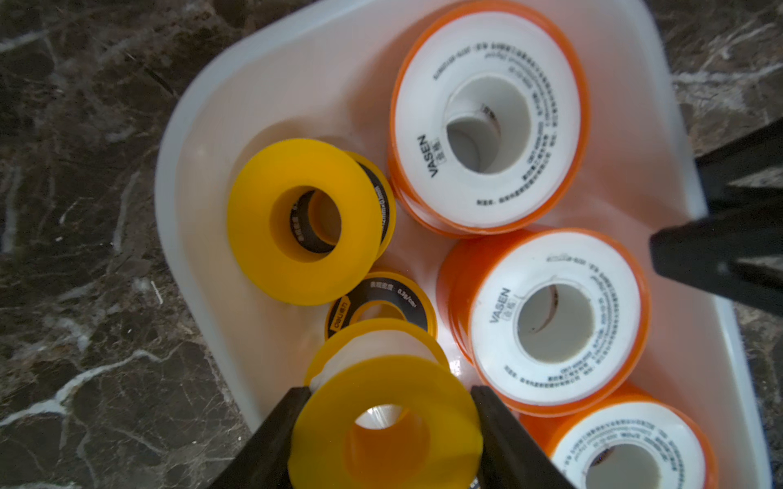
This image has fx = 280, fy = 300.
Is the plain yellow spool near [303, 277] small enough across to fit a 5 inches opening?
yes

